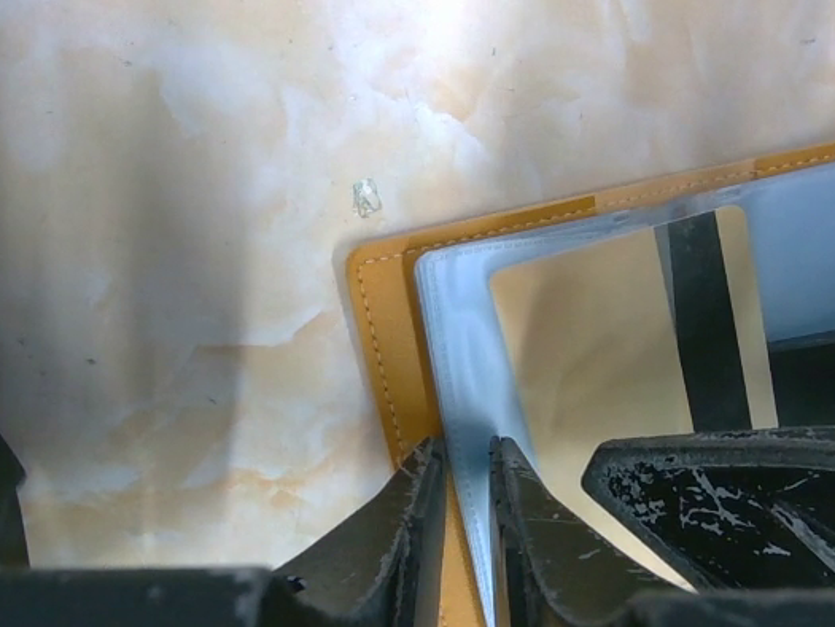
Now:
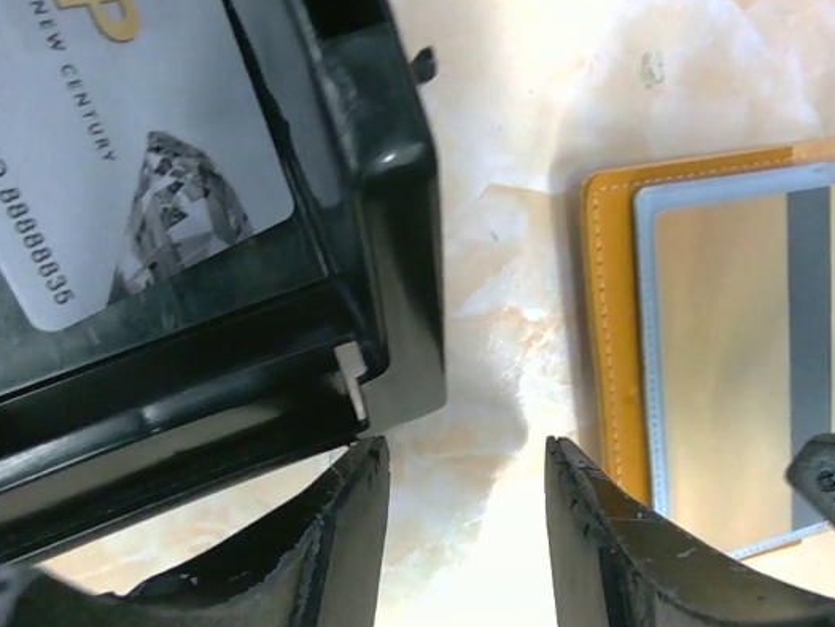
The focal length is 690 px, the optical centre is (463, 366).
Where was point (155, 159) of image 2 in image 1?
out of view
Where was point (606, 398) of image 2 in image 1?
hidden
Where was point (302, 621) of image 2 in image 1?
on the gripper
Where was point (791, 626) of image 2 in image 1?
on the gripper
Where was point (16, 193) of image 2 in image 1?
out of view
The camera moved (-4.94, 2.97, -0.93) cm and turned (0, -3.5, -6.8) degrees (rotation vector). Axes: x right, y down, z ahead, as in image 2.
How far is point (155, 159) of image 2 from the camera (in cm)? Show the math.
Same point in image 1: out of view, so can't triangulate
Depth by eye: about 11.2 cm
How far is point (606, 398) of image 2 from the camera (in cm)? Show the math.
Same point in image 1: hidden, so can't triangulate
Depth by eye: about 15.8 cm
